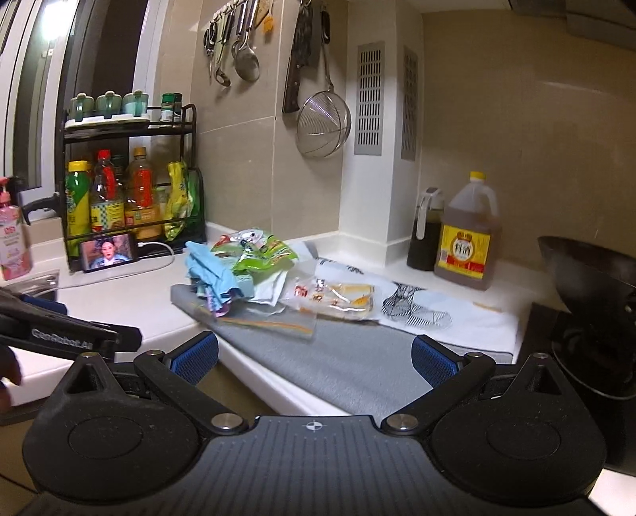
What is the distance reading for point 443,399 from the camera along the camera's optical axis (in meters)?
0.063

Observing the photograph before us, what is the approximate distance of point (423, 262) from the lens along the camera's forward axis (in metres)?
0.696

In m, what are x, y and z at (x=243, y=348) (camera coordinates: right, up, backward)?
(-0.089, -0.102, -0.350)

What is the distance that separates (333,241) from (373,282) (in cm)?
23.2

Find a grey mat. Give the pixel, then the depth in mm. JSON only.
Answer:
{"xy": [349, 357], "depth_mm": 349}

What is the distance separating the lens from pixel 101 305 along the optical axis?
17.59 inches

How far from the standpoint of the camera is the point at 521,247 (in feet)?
1.945

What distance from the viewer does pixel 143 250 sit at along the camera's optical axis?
2.273 ft

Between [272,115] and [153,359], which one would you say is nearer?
[153,359]

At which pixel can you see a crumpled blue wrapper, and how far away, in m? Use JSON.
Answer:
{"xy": [212, 274], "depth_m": 0.397}

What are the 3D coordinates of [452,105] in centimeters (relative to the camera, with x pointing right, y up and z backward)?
(35.7, 41.7, -63.2)

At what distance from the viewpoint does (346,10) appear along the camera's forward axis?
59.5 cm

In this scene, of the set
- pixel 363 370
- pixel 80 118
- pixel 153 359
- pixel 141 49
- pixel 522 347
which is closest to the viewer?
pixel 153 359

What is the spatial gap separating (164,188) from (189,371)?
86.7cm

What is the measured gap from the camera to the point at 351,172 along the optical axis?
28.85 inches

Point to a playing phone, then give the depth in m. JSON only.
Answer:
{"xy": [107, 251], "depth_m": 0.618}

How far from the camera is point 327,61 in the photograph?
1.935 ft

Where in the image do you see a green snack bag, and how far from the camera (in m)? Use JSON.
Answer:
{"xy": [264, 258], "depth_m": 0.473}

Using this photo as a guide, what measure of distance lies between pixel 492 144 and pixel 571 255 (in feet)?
1.409

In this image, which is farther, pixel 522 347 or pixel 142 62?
pixel 142 62

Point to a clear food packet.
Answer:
(338, 299)

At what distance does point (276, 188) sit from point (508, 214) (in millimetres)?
553
